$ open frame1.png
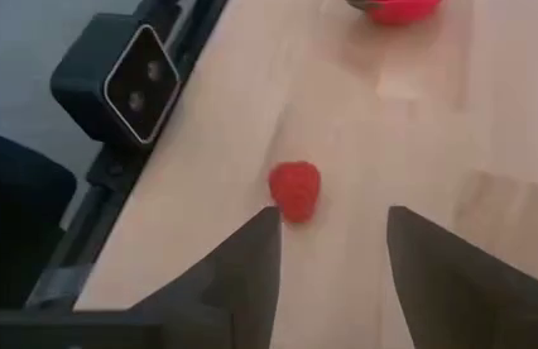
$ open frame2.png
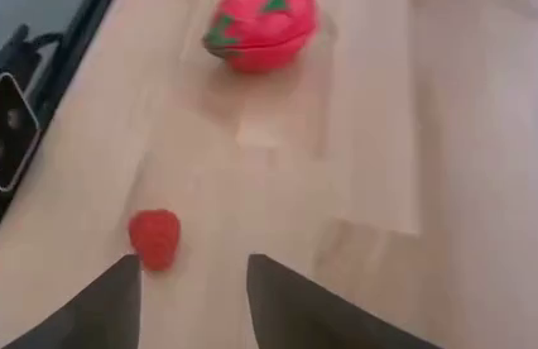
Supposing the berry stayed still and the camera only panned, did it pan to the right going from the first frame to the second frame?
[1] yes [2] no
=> 1
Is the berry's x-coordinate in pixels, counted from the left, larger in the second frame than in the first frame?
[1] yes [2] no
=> 2
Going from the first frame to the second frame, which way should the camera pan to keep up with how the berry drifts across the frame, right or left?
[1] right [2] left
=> 2
